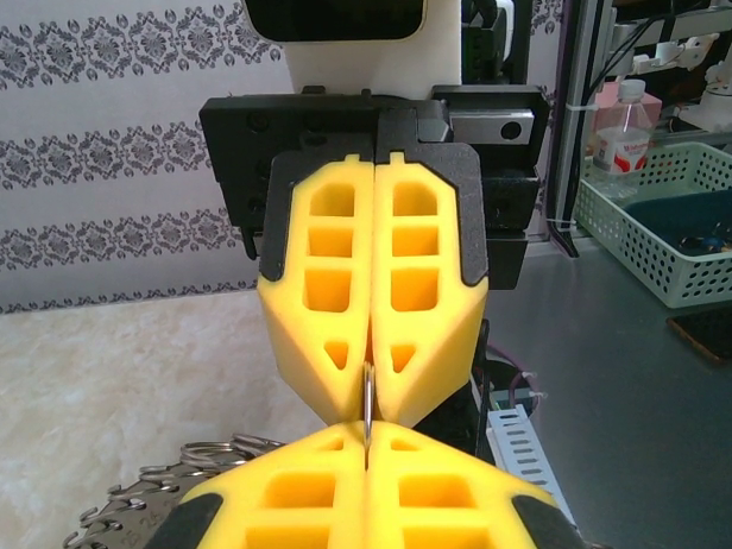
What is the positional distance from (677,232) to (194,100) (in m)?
0.716

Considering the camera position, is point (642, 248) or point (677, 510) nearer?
point (677, 510)

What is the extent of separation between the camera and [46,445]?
0.490m

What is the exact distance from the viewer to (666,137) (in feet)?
3.125

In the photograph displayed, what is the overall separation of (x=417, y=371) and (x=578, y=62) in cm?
63.1

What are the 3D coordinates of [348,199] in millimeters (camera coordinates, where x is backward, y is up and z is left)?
(-117, 19, 4)

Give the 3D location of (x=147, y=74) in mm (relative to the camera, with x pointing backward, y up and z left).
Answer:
(-599, 260, 283)

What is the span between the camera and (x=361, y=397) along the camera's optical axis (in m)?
0.093

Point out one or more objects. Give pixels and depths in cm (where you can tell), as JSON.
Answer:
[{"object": "keyring", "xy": [367, 404]}, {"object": "green basket", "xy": [674, 229], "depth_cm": 68.8}, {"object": "bottle", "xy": [620, 121], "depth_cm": 65.1}]

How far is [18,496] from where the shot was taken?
0.442 metres

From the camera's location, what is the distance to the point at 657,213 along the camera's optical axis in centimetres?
67.5

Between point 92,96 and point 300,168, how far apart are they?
0.636m

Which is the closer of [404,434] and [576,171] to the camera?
[404,434]

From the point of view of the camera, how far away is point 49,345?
24.90 inches

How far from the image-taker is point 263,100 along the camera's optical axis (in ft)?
0.435

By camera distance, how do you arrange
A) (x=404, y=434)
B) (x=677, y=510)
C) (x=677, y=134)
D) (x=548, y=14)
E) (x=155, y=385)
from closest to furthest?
(x=404, y=434) < (x=677, y=510) < (x=155, y=385) < (x=548, y=14) < (x=677, y=134)

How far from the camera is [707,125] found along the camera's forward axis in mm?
1008
